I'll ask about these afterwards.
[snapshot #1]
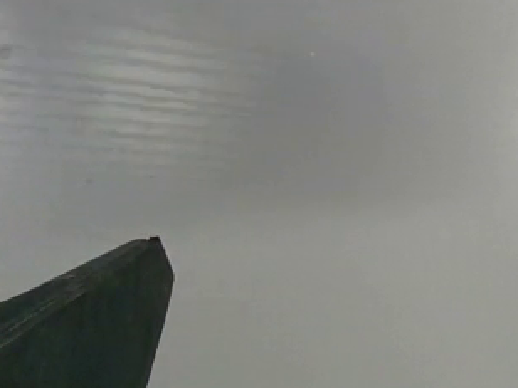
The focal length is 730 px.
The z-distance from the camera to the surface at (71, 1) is 0.233 m.
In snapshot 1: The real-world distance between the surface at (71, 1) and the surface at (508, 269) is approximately 0.218 m.
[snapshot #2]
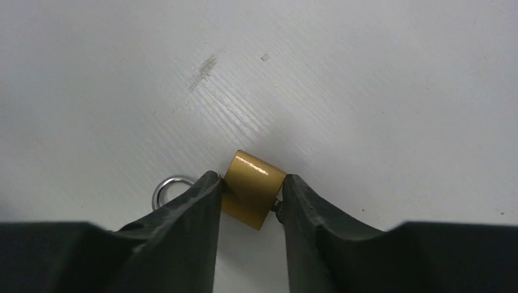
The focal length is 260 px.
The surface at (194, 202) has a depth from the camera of 0.094 m.
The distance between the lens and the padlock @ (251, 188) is 0.140 m.
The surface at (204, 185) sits 0.114 m from the camera.
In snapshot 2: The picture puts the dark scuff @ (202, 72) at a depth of 0.160 m.
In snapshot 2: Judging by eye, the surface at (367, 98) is 0.158 m from the camera.
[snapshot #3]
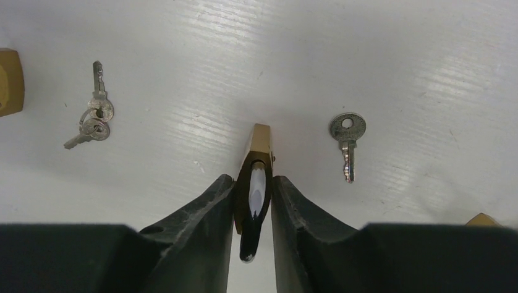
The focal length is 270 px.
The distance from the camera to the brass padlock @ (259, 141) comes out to 0.130 m.
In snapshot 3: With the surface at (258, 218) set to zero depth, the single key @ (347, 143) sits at 0.056 m.
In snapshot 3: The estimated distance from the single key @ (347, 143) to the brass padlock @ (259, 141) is 0.057 m.
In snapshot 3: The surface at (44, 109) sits 0.159 m from the camera.
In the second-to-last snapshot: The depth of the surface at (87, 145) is 0.160 m.
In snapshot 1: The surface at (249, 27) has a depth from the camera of 0.249 m.
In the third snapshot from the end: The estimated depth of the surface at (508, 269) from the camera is 0.329 m.
